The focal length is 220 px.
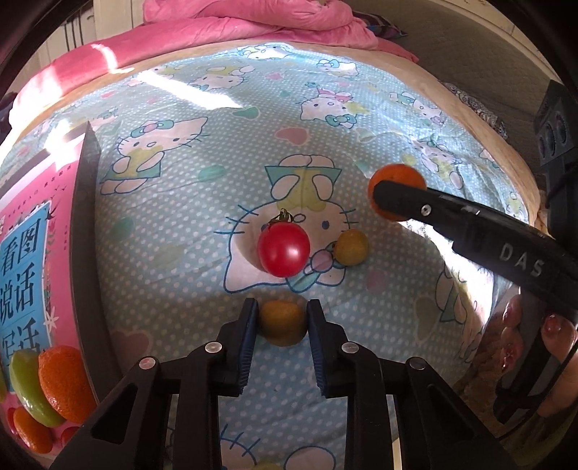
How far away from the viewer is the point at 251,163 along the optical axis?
0.562 ft

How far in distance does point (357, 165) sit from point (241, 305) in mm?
156

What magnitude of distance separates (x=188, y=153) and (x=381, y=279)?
0.183 m

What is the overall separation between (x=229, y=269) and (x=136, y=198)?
0.095 m

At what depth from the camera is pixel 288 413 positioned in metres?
0.097

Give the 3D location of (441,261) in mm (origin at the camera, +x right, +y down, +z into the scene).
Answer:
(124, 11, 144)

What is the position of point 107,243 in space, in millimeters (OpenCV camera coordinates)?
(-125, -3, 121)

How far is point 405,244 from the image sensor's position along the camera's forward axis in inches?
5.95

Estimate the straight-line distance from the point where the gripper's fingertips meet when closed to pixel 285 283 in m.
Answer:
0.013

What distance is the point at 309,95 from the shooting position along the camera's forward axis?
24.5 cm

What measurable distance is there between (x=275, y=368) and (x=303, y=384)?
0.018 metres

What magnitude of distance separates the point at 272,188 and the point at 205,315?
0.330 ft

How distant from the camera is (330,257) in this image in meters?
0.145

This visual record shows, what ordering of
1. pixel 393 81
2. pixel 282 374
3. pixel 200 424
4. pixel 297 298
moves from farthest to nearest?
pixel 393 81, pixel 297 298, pixel 282 374, pixel 200 424

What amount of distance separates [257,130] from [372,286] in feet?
0.566

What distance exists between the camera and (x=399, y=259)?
0.146m

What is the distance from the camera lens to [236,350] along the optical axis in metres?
0.075

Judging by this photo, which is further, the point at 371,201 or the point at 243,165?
the point at 243,165

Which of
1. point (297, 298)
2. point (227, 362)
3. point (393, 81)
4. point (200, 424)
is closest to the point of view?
point (200, 424)

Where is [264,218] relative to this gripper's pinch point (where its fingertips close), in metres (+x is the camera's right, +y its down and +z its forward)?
(-0.013, -0.054, 0.019)

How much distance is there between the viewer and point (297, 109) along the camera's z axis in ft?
0.733

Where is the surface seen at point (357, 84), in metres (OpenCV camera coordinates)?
(0.128, -0.290, 0.302)

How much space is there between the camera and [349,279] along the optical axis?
0.138 metres

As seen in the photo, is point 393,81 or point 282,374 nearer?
point 282,374

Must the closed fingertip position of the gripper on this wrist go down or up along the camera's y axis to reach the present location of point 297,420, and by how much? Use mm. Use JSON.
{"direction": "down", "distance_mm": 59}

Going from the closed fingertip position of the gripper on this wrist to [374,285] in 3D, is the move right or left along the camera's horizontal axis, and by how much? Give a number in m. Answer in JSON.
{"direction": "right", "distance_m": 0.059}
